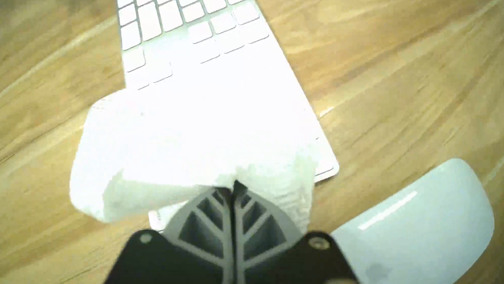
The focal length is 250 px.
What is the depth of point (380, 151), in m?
0.143
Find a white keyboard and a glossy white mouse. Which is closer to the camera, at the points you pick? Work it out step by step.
White keyboard: pixel (190, 13), depth ≈ 19.4 cm
Glossy white mouse: pixel (414, 243), depth ≈ 10.8 cm
Comparison: 10.8 < 19.4
Answer: glossy white mouse
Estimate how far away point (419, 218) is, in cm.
11.3
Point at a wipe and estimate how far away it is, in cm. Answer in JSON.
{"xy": [160, 143], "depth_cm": 14.1}
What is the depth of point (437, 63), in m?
0.157
